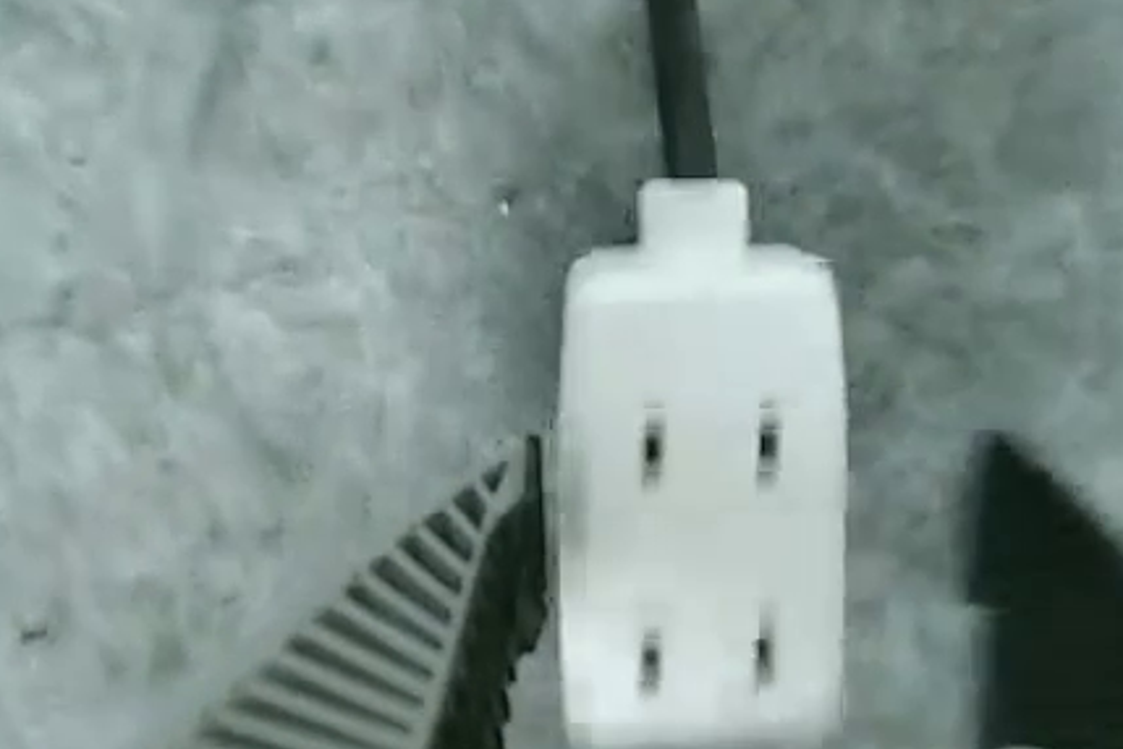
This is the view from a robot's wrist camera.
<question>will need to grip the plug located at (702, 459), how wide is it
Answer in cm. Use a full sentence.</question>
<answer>In reality, the plug located at (702, 459) is 3.0cm wide.</answer>
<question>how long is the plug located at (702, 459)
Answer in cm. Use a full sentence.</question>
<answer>The longest measurement of the plug located at (702, 459) is around 5.8cm.</answer>
